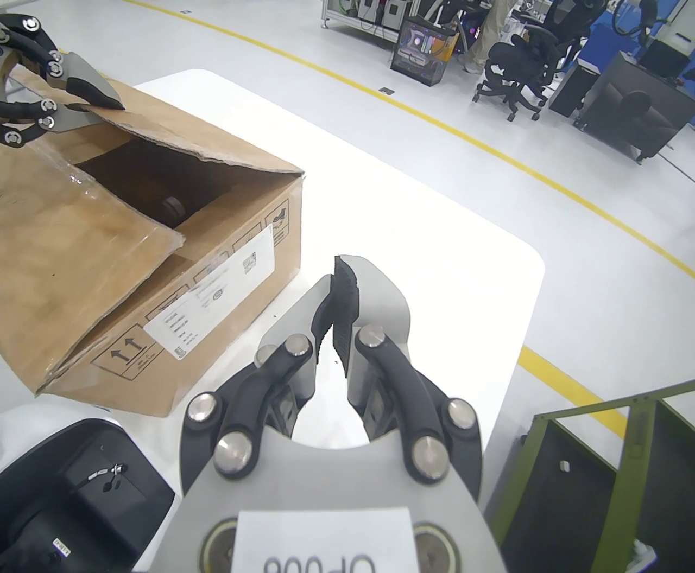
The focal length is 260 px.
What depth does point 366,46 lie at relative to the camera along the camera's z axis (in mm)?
2723

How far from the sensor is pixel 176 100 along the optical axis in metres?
0.59

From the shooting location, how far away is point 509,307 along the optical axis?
15.55 inches

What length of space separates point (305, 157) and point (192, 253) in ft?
1.33

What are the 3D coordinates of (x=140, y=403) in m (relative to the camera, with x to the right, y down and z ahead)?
(-0.164, 0.102, 0.213)

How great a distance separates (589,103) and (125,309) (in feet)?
12.62

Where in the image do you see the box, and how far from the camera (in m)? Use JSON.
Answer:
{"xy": [164, 304], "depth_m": 0.181}

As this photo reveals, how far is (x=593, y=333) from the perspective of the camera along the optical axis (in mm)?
1164

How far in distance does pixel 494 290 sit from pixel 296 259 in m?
0.31

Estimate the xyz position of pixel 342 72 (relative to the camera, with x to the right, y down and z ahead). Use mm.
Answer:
(41, -1872, 2271)

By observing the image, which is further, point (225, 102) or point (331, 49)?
point (331, 49)

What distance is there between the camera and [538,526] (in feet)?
2.08

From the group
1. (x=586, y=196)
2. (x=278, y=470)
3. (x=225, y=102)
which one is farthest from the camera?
(x=586, y=196)

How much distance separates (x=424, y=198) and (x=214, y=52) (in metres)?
2.80

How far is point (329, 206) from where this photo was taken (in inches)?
17.89

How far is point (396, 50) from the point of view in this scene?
7.822 ft

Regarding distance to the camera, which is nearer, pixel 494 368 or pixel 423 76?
pixel 494 368

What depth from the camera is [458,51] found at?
2860 millimetres
